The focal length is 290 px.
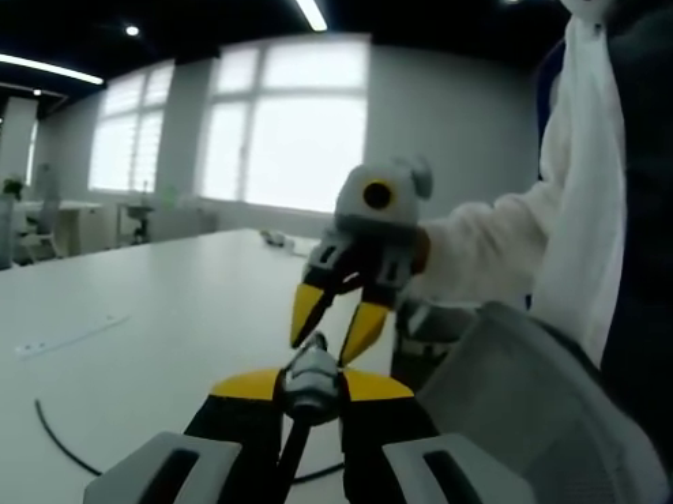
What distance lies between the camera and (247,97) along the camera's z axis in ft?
7.868

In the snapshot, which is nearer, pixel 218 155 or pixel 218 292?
pixel 218 292

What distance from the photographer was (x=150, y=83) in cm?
254.4

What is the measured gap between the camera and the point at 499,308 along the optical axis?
29.2cm

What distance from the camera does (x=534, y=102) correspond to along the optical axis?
186.6 cm

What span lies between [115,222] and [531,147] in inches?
174.17

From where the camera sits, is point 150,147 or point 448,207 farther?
point 150,147

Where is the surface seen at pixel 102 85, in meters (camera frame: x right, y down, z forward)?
(-3.438, -2.515, 2.692)

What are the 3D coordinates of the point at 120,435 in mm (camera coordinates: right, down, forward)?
(-266, 242, 234)

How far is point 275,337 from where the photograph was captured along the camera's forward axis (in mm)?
611

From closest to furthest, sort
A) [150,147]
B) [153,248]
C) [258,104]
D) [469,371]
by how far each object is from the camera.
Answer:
[469,371] < [153,248] < [258,104] < [150,147]

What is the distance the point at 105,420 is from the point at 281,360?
1.134 ft

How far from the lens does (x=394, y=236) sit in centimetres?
26.2

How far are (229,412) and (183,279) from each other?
91.9 cm

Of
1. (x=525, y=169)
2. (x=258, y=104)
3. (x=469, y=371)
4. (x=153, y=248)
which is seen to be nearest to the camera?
(x=469, y=371)

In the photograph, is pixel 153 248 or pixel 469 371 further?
pixel 153 248

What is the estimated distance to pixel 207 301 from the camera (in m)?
0.733

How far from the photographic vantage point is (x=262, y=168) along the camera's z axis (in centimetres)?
248.7

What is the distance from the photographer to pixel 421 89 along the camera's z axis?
6.822 ft

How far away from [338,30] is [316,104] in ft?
2.592

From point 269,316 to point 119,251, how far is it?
85.1cm

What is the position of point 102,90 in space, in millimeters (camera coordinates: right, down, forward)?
(-3411, -2410, 2707)

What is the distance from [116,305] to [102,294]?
0.311 feet
